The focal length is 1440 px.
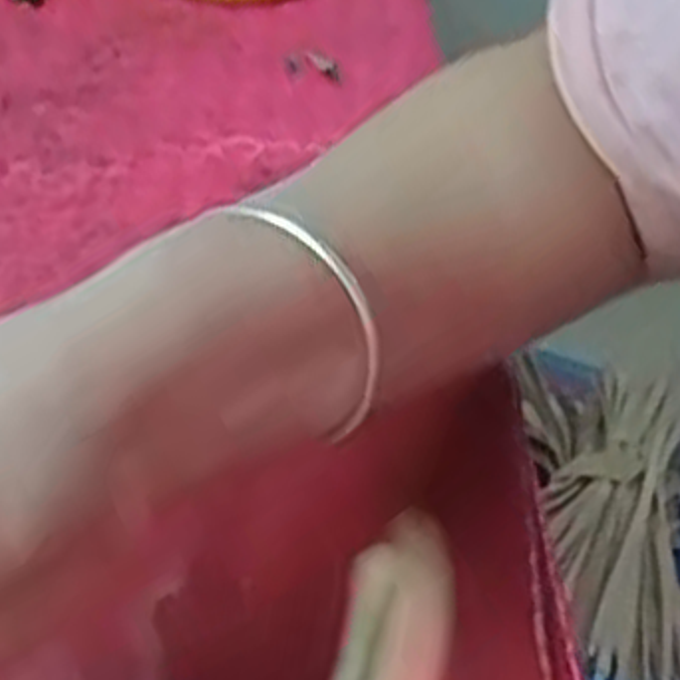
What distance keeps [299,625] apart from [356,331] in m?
0.089

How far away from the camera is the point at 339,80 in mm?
603

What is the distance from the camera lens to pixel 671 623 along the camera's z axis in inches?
44.55

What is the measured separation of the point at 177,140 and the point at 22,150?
59 mm

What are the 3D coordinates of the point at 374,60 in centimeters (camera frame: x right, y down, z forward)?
(1.5, -11.8, 61.9)

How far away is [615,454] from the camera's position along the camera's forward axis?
113.5 centimetres

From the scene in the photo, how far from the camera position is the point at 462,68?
0.384m

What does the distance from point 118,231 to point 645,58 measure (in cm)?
24.1

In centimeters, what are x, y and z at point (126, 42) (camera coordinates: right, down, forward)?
(-8.9, -12.3, 61.0)

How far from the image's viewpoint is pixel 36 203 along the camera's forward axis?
1.718ft

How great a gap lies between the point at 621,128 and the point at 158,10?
33.2 centimetres

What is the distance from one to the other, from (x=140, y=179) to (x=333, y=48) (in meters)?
0.120

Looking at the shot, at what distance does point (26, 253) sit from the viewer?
50.0cm

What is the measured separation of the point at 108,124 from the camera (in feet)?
1.855

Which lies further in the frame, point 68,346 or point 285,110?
point 285,110

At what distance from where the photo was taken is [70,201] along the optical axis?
1.721 feet

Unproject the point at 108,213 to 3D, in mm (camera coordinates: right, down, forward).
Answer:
(-84, -45, 523)

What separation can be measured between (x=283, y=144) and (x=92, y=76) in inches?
3.45

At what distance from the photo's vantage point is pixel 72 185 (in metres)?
0.533
